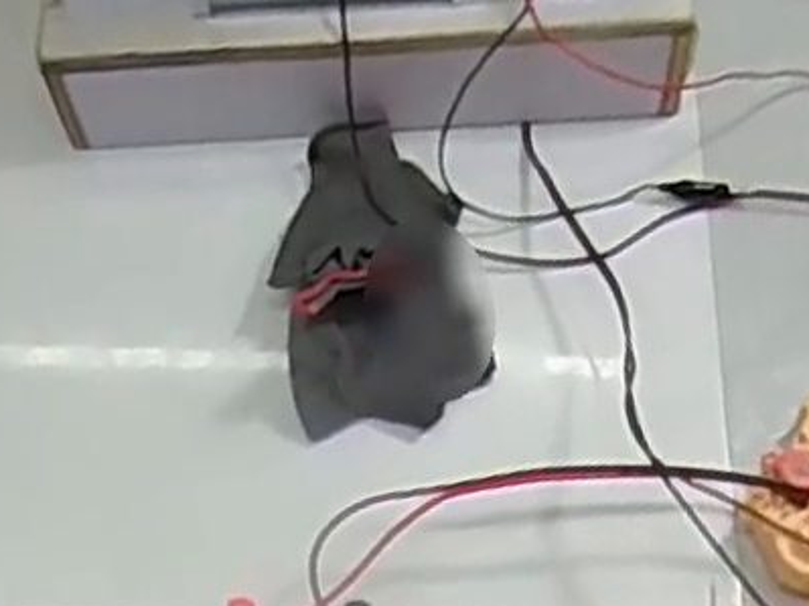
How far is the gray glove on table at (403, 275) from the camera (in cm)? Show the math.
Opposite edges: (380, 120), (380, 419)
Physical size: about 14.5 cm
Size in pixels = 419 - 120 = 299 px
Focal length: about 1370 px
Distance from the camera = focal length * physical size / size in pixels = 1370 * 14.5 / 299 = 66.4 cm
